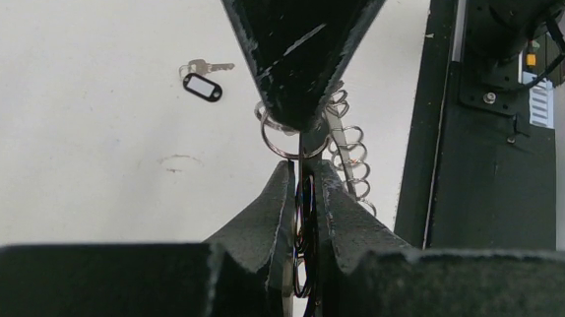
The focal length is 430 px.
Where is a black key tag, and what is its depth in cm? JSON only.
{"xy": [206, 89], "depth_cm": 47.8}
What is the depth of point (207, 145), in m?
0.46
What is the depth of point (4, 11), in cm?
50.9
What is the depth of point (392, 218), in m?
0.43
